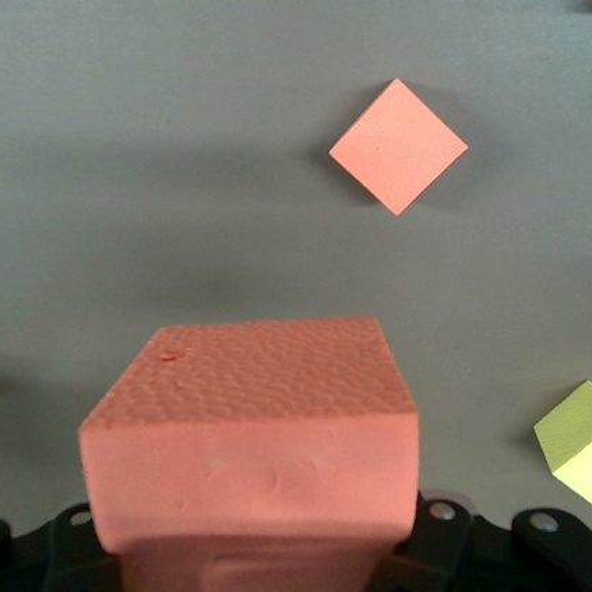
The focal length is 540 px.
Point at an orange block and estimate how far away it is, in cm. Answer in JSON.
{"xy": [252, 446], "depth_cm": 9.3}
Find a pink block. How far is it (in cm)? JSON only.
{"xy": [397, 148], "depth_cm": 32.3}
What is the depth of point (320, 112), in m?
0.381
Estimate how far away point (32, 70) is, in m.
0.400
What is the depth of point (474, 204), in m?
0.387
